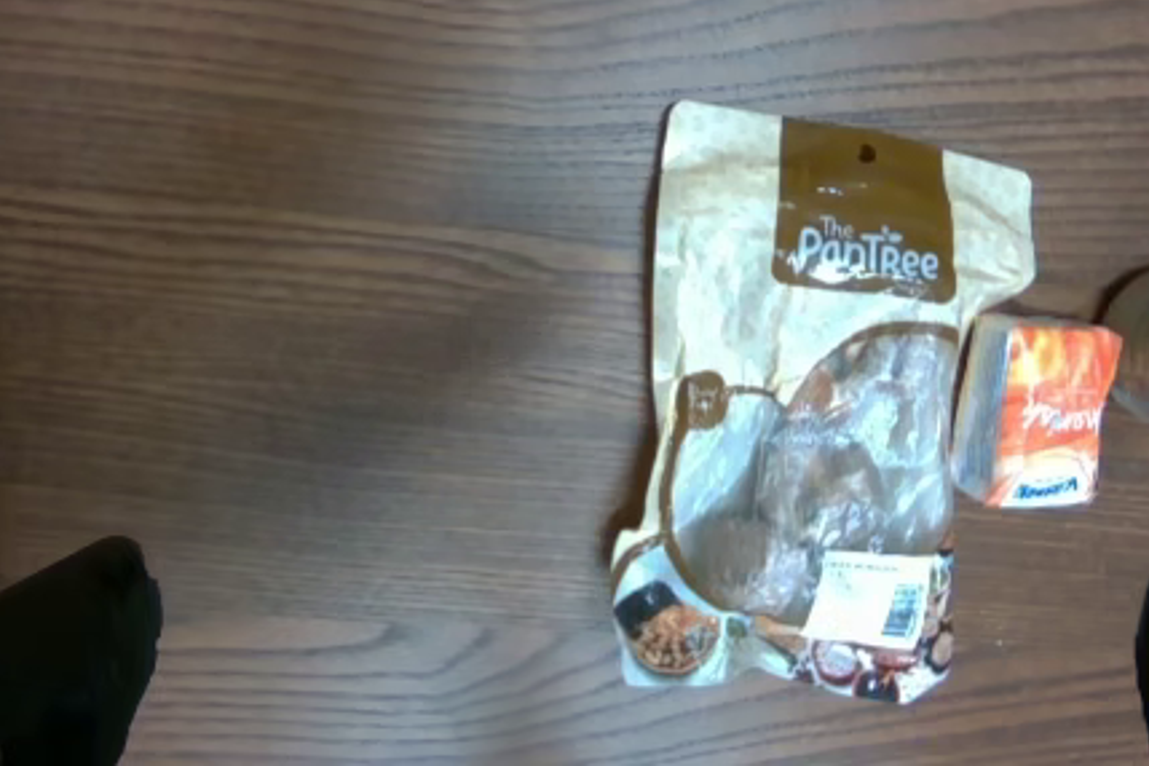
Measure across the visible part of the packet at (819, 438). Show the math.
Real size ≈ 21.4 cm
Edge pixels: (791, 676), (857, 128)
Size in pixels = sqrt((857 - 791)^2 + (676 - 128)^2) = 552 px
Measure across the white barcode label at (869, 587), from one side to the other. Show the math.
Real size ≈ 3.6 cm
Edge pixels: (863, 645), (874, 554)
Size in pixels = sqrt((874 - 863)^2 + (645 - 554)^2) = 92 px
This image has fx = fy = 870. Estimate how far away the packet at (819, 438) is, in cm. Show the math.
Distance from the camera = focal length * real size / size in pixels = 870 * 21.4 / 552 = 33.7 cm
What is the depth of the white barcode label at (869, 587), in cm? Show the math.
Distance from the camera = focal length * real size / size in pixels = 870 * 3.6 / 92 = 34.0 cm
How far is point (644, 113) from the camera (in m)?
0.333
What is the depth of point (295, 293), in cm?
32.7
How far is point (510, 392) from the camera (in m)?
0.342
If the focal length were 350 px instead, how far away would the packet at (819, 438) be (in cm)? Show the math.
Distance from the camera = focal length * real size / size in pixels = 350 * 21.4 / 552 = 13.6 cm
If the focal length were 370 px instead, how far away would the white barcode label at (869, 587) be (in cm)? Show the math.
Distance from the camera = focal length * real size / size in pixels = 370 * 3.6 / 92 = 14.5 cm
